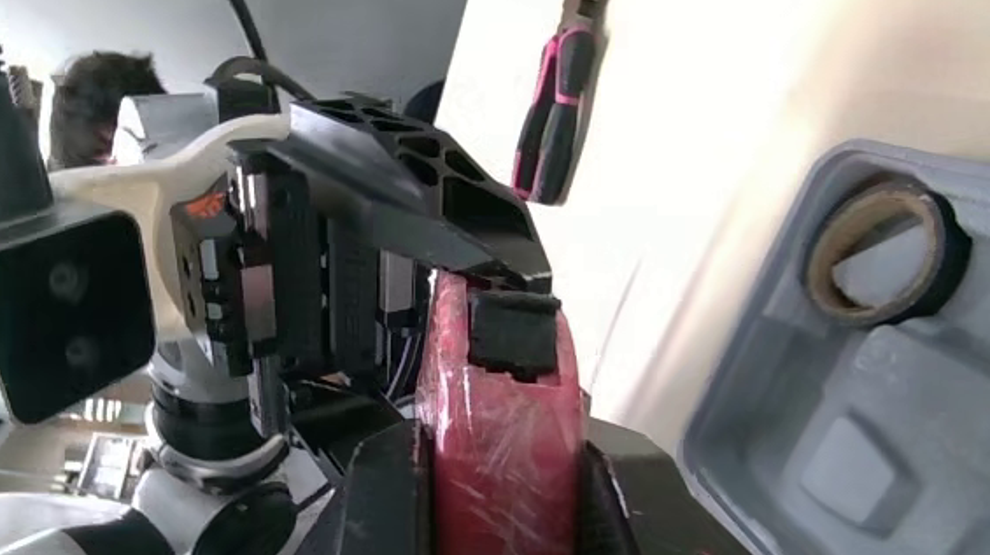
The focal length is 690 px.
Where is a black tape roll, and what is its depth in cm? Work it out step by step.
Pixel: (887, 203)
Edge pixels: (855, 325), (923, 189)
Size in the image = sqrt((923 - 855)**2 + (325 - 189)**2) = 152 px
Physical size ~ 4.0 cm
Depth = focal length * physical size / size in the image = 690 * 4.0 / 152 = 18.2 cm
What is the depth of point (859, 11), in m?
0.23
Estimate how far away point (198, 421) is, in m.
0.30
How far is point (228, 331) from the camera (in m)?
0.15
